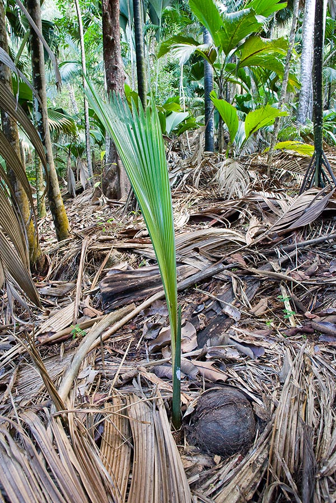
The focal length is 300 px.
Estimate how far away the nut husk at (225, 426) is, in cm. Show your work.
Edge pixels: (222, 387), (222, 457)
Physical size ≈ 21.7 cm
Size in the image = 457 - 387 = 70 px
Distance from the camera = focal length · physical size / size in the image = 300 · 21.7 / 70 = 93.0 cm
